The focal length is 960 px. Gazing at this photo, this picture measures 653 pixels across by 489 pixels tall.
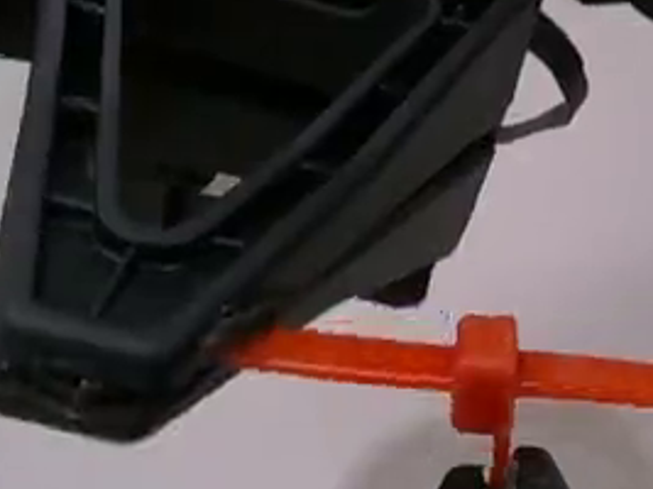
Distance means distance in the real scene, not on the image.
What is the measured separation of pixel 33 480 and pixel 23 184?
55.6 centimetres

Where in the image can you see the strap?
(333, 355)

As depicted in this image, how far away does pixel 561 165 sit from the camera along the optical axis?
0.61 m

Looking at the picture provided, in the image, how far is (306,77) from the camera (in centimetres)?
12.5

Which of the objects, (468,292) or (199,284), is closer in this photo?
(199,284)

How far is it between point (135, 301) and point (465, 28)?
5.8cm

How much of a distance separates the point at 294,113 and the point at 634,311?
391 mm

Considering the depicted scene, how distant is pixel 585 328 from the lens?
0.49m

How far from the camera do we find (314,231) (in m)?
0.10

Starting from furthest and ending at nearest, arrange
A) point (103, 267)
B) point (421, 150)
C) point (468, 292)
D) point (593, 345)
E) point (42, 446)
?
point (42, 446), point (468, 292), point (593, 345), point (421, 150), point (103, 267)

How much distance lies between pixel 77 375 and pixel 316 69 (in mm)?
57

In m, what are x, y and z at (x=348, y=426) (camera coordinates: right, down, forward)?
(0.013, 0.095, 0.518)

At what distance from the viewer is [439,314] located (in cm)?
55.2

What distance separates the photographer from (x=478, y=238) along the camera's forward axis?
0.59 m

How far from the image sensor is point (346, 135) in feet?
0.35

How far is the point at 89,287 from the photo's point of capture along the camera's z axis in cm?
8.3

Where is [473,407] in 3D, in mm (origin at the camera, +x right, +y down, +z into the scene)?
(12, 14, 81)

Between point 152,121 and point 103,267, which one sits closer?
point 103,267
